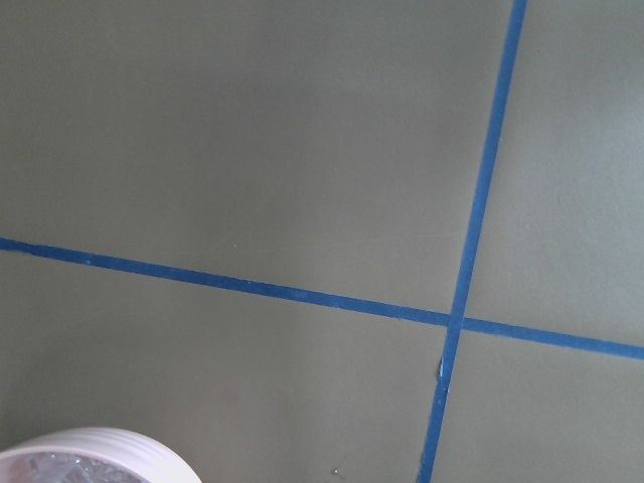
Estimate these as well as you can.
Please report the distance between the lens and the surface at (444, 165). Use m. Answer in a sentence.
The surface at (444, 165) sits 0.336 m from the camera.
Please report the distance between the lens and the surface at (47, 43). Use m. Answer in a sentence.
The surface at (47, 43) sits 0.341 m from the camera.
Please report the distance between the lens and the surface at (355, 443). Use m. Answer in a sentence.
The surface at (355, 443) sits 0.350 m from the camera.
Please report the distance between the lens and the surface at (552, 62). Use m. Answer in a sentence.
The surface at (552, 62) sits 0.329 m from the camera.
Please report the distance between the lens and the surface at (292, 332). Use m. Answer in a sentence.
The surface at (292, 332) sits 0.347 m from the camera.
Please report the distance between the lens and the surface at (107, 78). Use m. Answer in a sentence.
The surface at (107, 78) sits 0.340 m from the camera.
